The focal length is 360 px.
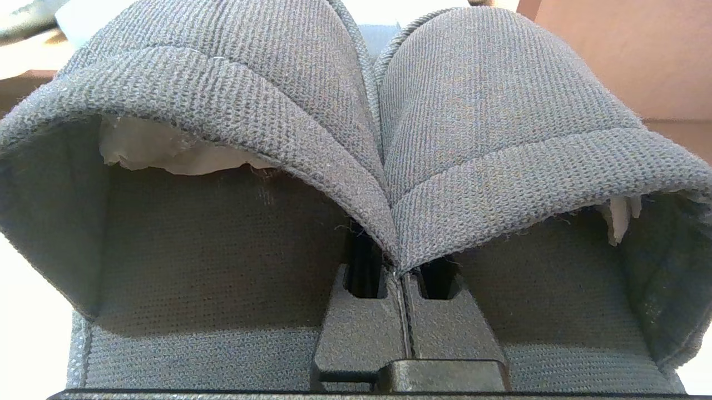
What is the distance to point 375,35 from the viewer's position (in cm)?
59.5
